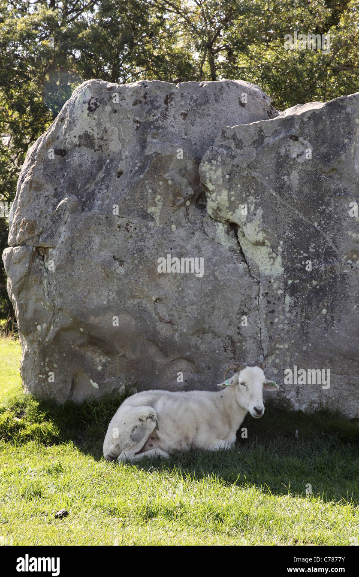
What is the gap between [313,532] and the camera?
14.5 feet

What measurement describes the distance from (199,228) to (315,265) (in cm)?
169

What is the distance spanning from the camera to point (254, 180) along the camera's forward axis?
695cm

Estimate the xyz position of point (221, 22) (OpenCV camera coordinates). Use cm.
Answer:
(125, -797, 1514)

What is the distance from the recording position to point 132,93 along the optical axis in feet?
24.8

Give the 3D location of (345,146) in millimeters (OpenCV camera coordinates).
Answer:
(2176, -1869, 6646)

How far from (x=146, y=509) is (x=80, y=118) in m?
5.60

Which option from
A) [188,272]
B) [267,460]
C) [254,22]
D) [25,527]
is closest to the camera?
[25,527]

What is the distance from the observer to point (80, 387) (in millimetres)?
7413

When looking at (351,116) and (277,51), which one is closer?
(351,116)

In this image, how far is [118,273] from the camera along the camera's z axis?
716 centimetres

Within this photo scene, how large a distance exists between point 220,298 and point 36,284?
267cm

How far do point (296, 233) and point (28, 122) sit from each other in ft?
40.0

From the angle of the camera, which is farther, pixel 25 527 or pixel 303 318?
pixel 303 318

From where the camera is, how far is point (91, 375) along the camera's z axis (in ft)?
24.0

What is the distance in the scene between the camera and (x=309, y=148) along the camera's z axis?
268 inches

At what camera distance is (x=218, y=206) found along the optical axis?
708 centimetres

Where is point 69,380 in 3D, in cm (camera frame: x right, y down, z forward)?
(-160, 133, 737)

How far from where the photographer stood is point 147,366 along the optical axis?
23.7 feet

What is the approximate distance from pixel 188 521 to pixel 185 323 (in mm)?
2954

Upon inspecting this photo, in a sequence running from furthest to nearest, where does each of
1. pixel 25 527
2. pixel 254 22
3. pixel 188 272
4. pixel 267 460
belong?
pixel 254 22 > pixel 188 272 > pixel 267 460 > pixel 25 527

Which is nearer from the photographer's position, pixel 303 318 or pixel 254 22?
pixel 303 318

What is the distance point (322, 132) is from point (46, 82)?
11.6 m
